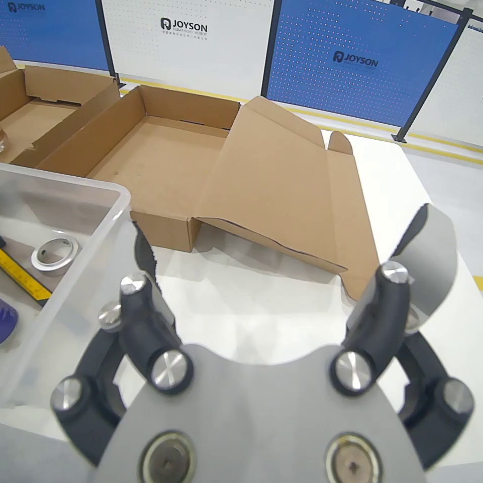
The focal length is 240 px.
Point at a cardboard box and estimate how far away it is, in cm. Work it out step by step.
Pixel: (265, 181)
Edge pixels: (73, 135), (367, 213)
Size in the image = √((367 - 73)² + (213 - 135)²) = 304 px
Real size ≈ 48.0 cm
Depth = focal length · real size / size in the image = 240 · 48.0 / 304 = 37.9 cm
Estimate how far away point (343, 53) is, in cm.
204.1
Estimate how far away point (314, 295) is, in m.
0.30
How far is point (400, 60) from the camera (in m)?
2.02
